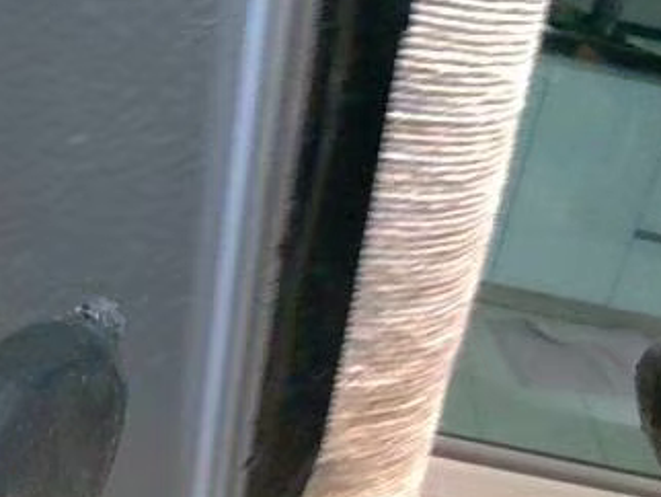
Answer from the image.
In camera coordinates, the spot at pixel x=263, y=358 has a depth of 14.2 cm.
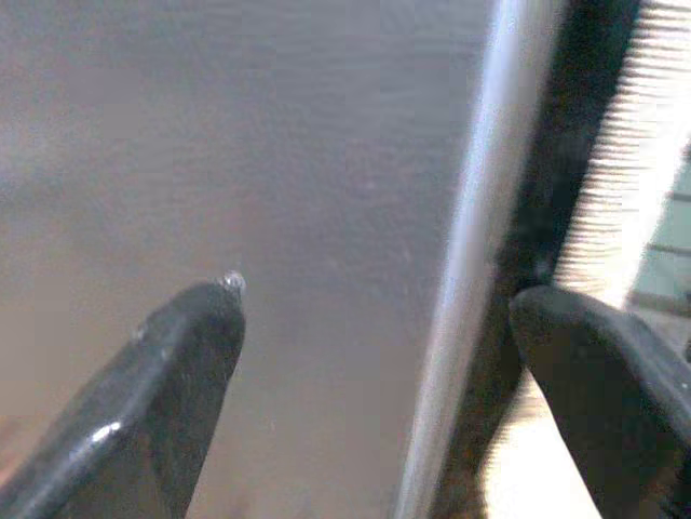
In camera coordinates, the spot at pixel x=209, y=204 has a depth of 14.0 cm.
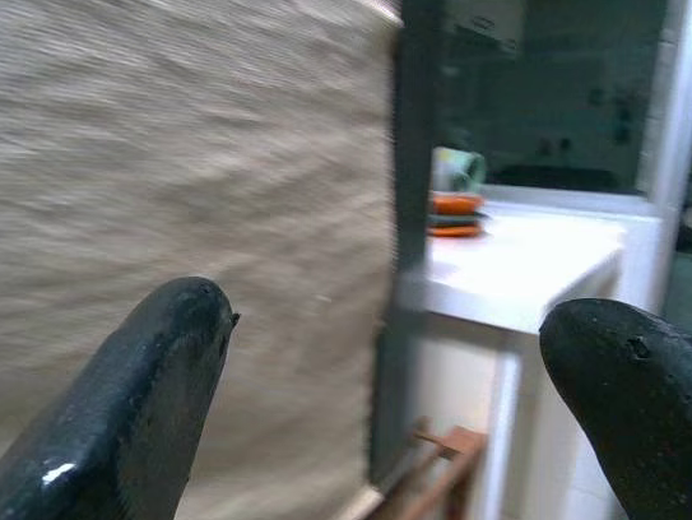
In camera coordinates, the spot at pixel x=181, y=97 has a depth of 20.5 cm.
